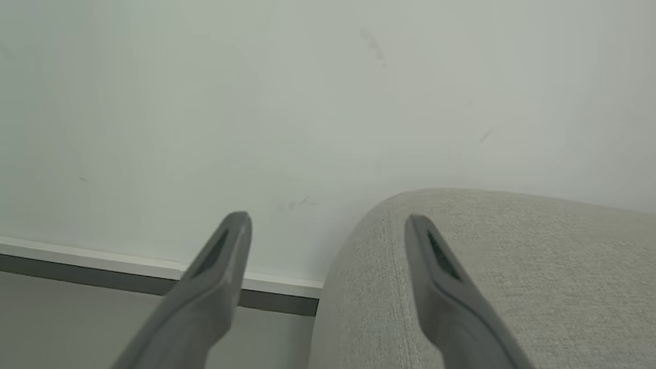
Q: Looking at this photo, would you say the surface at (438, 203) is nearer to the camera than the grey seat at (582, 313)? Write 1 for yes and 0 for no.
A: 0
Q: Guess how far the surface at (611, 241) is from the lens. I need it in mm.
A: 278mm.
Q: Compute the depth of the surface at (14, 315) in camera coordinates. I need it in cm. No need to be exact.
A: 54cm.
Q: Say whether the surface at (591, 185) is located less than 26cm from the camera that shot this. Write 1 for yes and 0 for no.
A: 0
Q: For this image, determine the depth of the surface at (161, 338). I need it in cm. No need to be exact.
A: 7cm.
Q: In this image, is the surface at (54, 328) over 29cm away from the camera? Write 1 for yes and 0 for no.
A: 1
